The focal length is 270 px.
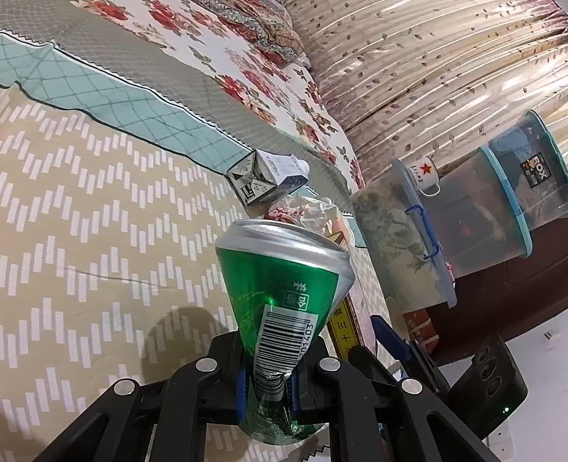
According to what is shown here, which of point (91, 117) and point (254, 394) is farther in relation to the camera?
point (91, 117)

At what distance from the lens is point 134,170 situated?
6.89 inches

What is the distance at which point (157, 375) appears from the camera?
0.12 m

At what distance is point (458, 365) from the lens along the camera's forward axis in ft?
3.64

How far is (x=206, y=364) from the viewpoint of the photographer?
7.3cm

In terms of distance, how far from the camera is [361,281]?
51.1 cm

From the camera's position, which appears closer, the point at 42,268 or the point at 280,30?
the point at 42,268

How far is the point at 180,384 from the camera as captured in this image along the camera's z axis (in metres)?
0.06

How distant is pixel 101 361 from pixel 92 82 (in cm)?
22.8

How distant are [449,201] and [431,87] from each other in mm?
915

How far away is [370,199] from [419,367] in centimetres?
62.0

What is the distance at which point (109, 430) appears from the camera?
0.134 ft

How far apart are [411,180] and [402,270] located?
0.849 ft

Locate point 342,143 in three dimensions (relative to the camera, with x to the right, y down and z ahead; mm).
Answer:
(302, -455, 1305)

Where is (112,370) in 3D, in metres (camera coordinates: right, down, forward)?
(-0.088, 0.071, 0.103)

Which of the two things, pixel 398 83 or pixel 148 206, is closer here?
pixel 148 206

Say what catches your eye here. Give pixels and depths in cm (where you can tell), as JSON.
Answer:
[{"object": "mug", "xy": [426, 171], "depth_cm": 68.4}, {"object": "box", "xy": [269, 173], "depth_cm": 26.2}, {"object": "crushed green can", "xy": [283, 298], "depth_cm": 7.8}, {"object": "curtain", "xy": [448, 47]}]

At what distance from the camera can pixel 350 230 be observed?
44.2cm
